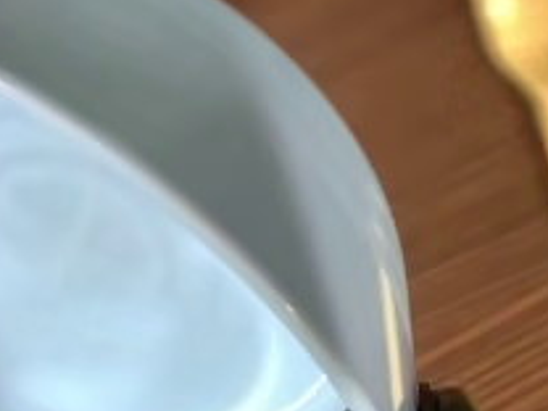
From the camera, how far is the spot at pixel (512, 264)? Give it in m.
Answer: ~0.283 m
The spot at pixel (462, 3) is how far from the spot at pixel (354, 3)? Give it in m.
Answer: ~0.035 m
The spot at pixel (472, 396) and the spot at pixel (493, 167): distance? Give it in m.
Answer: ~0.082 m
From this vantage point, how far off is the spot at pixel (425, 59)? Give it in m.
Answer: ~0.271 m
Need depth of the spot at pixel (493, 167) from the camera. Give it in m.
Answer: ~0.275 m
please estimate depth for the spot at pixel (462, 3)
Give it in m.
Answer: ~0.263 m
Q: distance between the spot at pixel (512, 264) and the spot at pixel (483, 399)? Give it in m.
Answer: ~0.050 m
distance camera the spot at pixel (472, 396)
Give it in m.
Answer: ~0.298 m
